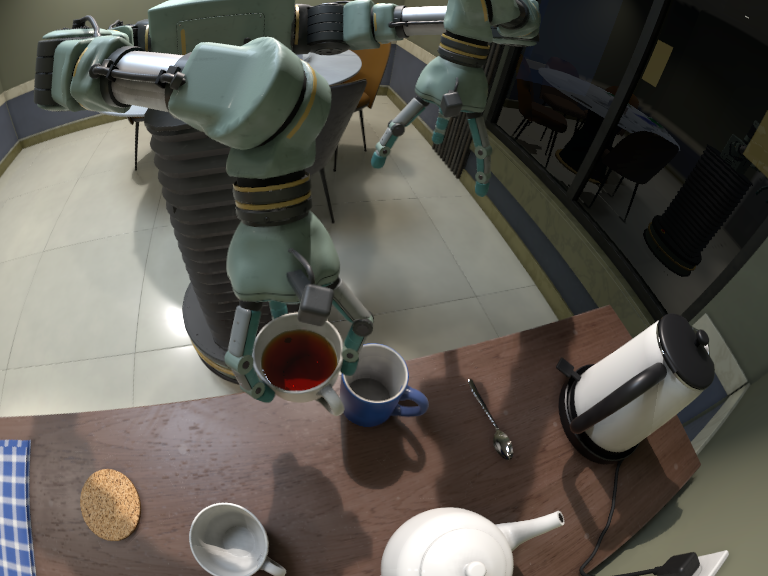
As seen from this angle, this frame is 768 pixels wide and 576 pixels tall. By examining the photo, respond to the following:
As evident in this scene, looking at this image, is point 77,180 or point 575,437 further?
point 77,180

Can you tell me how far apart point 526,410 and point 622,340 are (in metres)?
0.31

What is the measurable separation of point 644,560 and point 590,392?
0.28 metres

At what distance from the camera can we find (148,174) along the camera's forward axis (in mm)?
2008

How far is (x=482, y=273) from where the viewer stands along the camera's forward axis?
1848 mm

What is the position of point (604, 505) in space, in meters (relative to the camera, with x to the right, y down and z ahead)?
(0.340, 0.335, 0.405)

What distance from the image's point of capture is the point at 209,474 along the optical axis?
0.37m

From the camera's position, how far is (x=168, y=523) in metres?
0.32

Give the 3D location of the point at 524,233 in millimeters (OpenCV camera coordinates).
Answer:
(797, -309, 1904)

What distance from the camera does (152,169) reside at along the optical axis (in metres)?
2.05

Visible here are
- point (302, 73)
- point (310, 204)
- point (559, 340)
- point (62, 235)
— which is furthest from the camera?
point (62, 235)

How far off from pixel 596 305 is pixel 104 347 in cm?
224.2

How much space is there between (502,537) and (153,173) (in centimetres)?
264.7

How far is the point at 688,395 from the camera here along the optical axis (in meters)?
0.32

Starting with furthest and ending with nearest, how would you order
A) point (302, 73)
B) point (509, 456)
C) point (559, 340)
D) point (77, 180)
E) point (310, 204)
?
point (77, 180)
point (559, 340)
point (509, 456)
point (310, 204)
point (302, 73)

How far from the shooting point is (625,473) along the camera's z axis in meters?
0.44

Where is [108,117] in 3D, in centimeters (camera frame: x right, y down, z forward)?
(-265.5, -164.3, 244.3)

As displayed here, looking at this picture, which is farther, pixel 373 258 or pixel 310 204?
pixel 373 258

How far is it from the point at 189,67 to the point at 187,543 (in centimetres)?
48.9

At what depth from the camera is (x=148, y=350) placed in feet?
4.12

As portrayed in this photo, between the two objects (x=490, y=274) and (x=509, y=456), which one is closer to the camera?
(x=509, y=456)

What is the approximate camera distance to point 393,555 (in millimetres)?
283

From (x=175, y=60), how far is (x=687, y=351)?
60.9 centimetres
